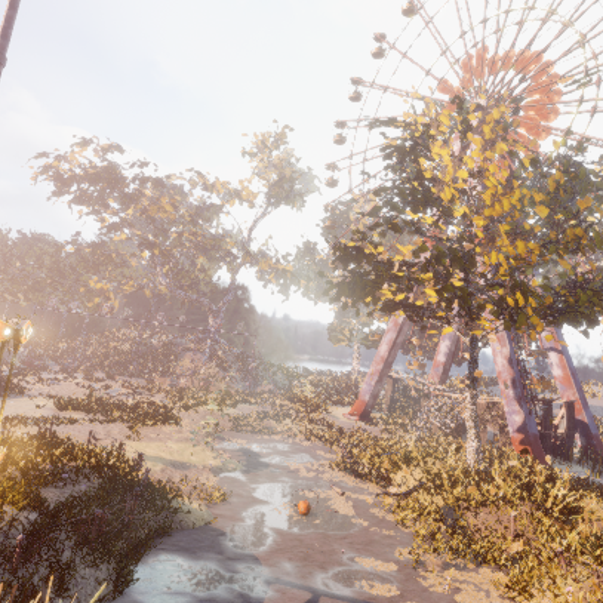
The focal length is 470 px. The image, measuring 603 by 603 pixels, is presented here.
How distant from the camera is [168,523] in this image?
14665mm

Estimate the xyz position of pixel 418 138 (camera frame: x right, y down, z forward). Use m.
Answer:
(6.33, -8.96, 25.04)

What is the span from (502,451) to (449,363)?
15.0m

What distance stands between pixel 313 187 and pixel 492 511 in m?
56.1

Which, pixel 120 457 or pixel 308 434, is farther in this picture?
pixel 308 434

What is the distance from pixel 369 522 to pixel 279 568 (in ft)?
18.1

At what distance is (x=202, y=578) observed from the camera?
40.7 feet

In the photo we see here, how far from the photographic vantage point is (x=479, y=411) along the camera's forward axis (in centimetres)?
3542

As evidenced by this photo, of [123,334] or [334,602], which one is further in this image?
[123,334]

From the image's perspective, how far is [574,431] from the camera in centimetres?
3387

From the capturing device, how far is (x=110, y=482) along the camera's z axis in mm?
15181

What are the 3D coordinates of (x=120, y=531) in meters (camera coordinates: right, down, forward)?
(-4.83, 6.01, 13.23)

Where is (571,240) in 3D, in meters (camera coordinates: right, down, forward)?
(10.75, -2.54, 18.91)

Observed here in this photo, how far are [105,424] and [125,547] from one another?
48.4 feet

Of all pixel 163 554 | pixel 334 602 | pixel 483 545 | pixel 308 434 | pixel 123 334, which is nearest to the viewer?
pixel 334 602

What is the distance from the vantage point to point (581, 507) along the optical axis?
60.6 feet

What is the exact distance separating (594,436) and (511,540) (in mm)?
22579

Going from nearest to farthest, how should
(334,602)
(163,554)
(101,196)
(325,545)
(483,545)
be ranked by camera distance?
(334,602), (163,554), (325,545), (483,545), (101,196)

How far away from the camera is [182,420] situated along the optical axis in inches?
1184

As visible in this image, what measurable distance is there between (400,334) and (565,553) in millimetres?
26238

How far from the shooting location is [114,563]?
12193mm

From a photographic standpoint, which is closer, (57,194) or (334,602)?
(334,602)

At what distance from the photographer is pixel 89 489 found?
13857 millimetres
